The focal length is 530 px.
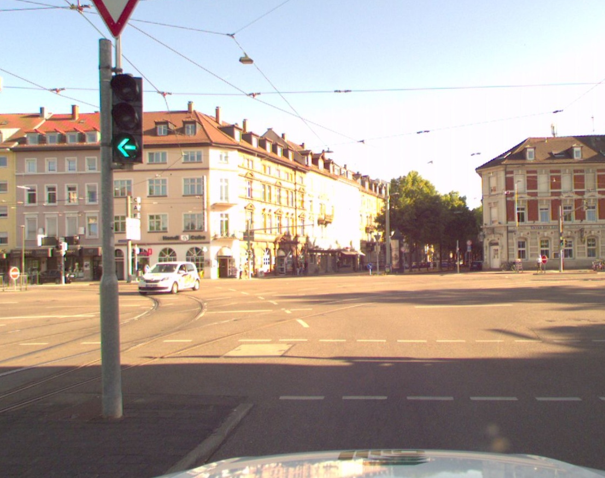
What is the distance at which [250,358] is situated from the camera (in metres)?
7.75

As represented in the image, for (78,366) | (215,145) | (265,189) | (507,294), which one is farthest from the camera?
(265,189)

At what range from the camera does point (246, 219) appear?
2426 inches

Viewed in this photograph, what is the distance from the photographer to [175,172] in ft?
195

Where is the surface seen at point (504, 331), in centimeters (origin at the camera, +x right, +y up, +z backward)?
(398, -179, -983)

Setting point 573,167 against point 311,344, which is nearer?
point 311,344

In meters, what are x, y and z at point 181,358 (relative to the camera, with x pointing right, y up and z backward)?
(-1.70, -1.73, -8.06)

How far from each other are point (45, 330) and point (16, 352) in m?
3.10

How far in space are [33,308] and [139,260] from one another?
46796 mm

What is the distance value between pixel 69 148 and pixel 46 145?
2559mm

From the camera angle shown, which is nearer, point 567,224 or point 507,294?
point 507,294

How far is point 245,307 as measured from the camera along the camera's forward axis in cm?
1637

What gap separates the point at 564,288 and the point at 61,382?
19.4m

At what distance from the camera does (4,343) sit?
1060 cm

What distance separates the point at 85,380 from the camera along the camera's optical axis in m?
6.78

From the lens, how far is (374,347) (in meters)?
8.49

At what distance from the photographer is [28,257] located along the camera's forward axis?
62055 mm

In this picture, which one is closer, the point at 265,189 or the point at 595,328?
the point at 595,328

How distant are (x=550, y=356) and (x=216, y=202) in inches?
2086

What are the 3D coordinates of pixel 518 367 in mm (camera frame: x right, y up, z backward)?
(2926, -1702, -6726)

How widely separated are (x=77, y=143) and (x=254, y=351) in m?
58.5

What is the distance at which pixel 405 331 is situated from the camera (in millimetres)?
10141

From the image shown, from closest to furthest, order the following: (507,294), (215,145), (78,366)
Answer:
(78,366) < (507,294) < (215,145)
